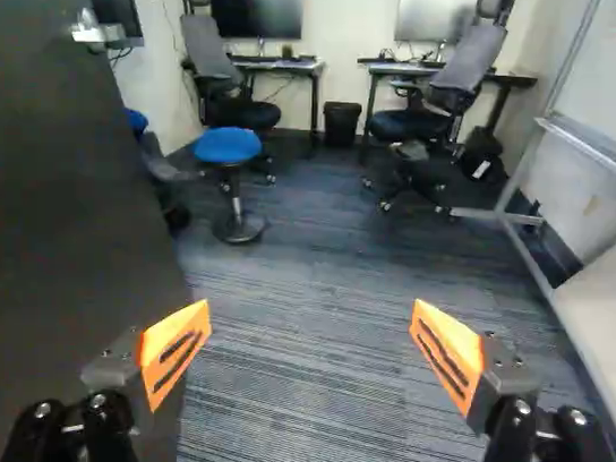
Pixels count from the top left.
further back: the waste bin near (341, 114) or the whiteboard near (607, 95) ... waste bin
